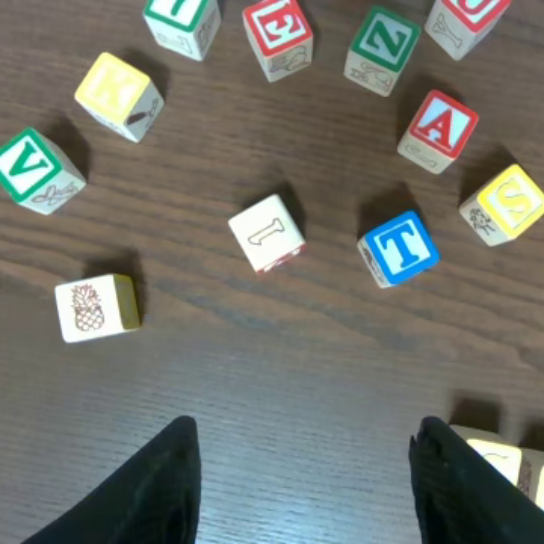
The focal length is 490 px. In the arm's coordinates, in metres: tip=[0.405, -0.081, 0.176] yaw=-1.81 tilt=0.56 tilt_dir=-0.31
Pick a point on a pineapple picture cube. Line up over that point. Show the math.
Pineapple picture cube: at (95, 299)
Going straight down, the gripper lands at: (285, 366)
Error right in the picture ≈ -0.096 m
Error up in the picture ≈ 0.035 m
Picture right, in the arm's axes = (cos(yaw), sin(yaw)) = (cos(-1.81), sin(-1.81)) = (-0.237, -0.972)
Picture up, in the arm's axes = (-sin(yaw), cos(yaw)) = (0.972, -0.237)
Move = error right · picture right + error up · picture up = -0.096 · (-0.237, -0.972) + 0.035 · (0.972, -0.237) = (0.057, 0.085) m
New position = tip + move = (0.405, -0.081) + (0.057, 0.085) = (0.462, 0.004) m
Distance to move = √(0.057² + 0.085²) = 0.102 m
Lined up to begin with (within 0.02 m)? 0.102 ≥ 0.02, so no
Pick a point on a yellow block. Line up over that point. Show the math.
Yellow block: at (112, 88)
Going straight down, the gripper lands at: (285, 366)
Error right in the picture ≈ -0.092 m
Error up in the picture ≈ 0.146 m
Picture right, in the arm's axes = (cos(yaw), sin(yaw)) = (cos(-1.81), sin(-1.81)) = (-0.237, -0.972)
Picture up, in the arm's axes = (-sin(yaw), cos(yaw)) = (0.972, -0.237)
Move = error right · picture right + error up · picture up = -0.092 · (-0.237, -0.972) + 0.146 · (0.972, -0.237) = (0.164, 0.055) m
New position = tip + move = (0.405, -0.081) + (0.164, 0.055) = (0.569, -0.026) m
Distance to move = √(0.164² + 0.055²) = 0.173 m
Lined up to begin with (within 0.02 m)? 0.173 ≥ 0.02, so no
